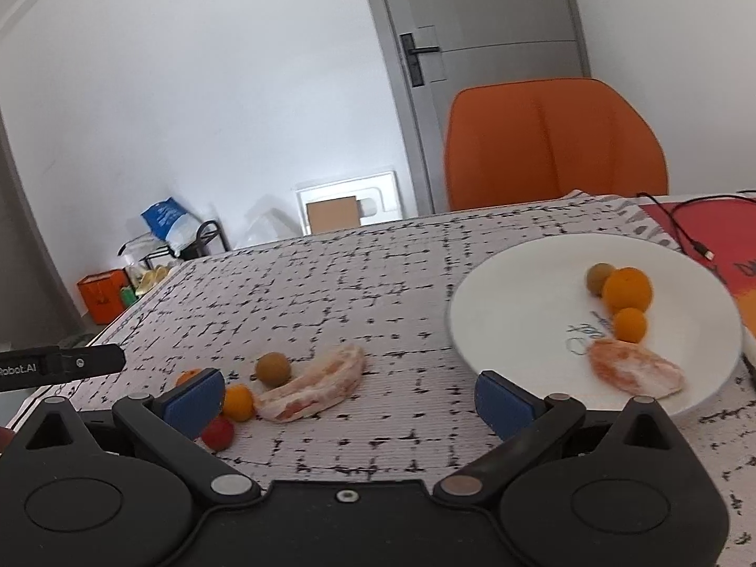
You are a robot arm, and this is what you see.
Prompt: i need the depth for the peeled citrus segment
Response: 9.7 inches

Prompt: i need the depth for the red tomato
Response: 9.1 inches

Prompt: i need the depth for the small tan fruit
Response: 11.0 inches

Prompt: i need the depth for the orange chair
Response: 26.4 inches

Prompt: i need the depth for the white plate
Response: 10.8 inches

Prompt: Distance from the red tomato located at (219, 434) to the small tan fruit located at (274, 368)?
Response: 2.6 inches

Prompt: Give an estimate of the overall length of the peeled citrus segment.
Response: 3.3 inches

